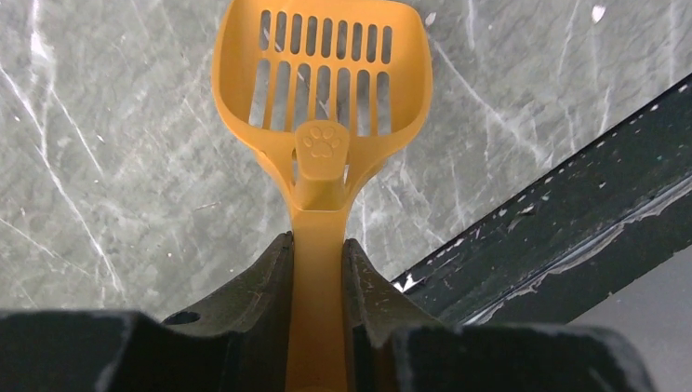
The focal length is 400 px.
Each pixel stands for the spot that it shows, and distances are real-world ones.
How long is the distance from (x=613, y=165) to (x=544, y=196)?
0.052 metres

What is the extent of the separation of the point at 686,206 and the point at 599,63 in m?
0.130

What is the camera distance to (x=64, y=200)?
263 millimetres

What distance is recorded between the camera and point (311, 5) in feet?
0.709

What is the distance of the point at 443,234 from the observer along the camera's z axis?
0.293 m

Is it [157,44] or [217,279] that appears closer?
[157,44]

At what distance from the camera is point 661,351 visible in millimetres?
339

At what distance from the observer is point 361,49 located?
0.223m

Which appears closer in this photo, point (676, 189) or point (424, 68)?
point (424, 68)

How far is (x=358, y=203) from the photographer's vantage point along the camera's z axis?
0.920 ft

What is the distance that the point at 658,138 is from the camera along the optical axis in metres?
0.282

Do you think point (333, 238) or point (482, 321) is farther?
point (482, 321)

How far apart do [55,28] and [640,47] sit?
0.363 meters

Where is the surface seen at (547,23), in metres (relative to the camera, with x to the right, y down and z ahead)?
(0.126, -0.108, 0.253)

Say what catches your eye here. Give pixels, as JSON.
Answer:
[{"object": "orange slotted scoop", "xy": [321, 83]}]

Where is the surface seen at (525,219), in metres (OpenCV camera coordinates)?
(0.130, 0.017, 0.294)

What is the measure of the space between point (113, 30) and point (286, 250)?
198mm

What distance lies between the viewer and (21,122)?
9.65 inches
